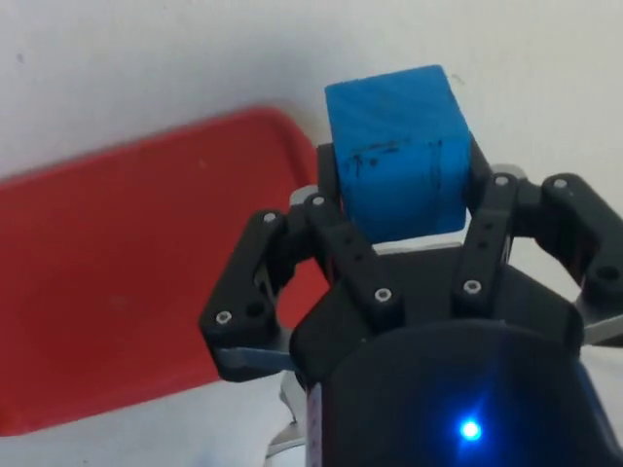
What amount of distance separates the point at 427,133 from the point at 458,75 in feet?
0.682

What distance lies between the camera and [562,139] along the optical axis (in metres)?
0.426

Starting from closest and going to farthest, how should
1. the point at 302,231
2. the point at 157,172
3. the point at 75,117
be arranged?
1. the point at 302,231
2. the point at 75,117
3. the point at 157,172

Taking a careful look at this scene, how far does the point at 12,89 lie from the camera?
0.341 m

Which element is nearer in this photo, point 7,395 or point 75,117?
point 75,117

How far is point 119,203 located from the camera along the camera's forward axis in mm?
405

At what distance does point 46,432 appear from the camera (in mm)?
588

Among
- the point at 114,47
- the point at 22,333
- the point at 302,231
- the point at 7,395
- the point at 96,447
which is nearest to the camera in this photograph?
the point at 302,231

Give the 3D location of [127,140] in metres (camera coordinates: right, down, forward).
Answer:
(-0.117, -0.065, 0.374)

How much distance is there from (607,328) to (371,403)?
0.233 ft

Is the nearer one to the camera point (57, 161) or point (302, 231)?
point (302, 231)

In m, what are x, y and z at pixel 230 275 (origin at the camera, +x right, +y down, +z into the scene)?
(-0.023, 0.009, 0.166)

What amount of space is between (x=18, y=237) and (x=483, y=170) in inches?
13.40

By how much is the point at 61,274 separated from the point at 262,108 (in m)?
0.204

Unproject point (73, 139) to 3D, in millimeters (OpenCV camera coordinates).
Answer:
(-148, -65, 368)

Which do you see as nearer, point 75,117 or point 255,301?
point 255,301

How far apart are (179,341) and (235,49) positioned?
0.272m

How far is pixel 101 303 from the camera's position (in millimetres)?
470

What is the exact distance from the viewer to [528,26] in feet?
1.187

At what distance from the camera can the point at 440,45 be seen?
362mm

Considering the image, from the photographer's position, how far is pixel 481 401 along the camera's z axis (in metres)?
0.108

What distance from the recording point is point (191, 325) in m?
0.504

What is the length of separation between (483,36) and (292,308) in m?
0.263
